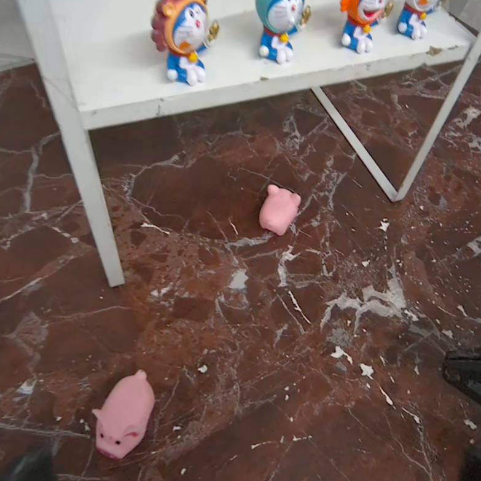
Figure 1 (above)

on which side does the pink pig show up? left
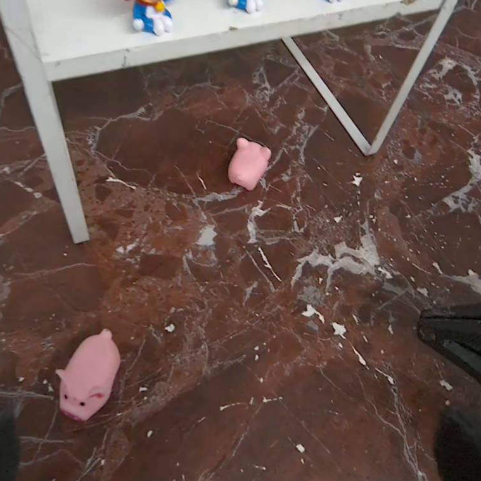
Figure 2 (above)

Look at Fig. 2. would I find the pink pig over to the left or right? left
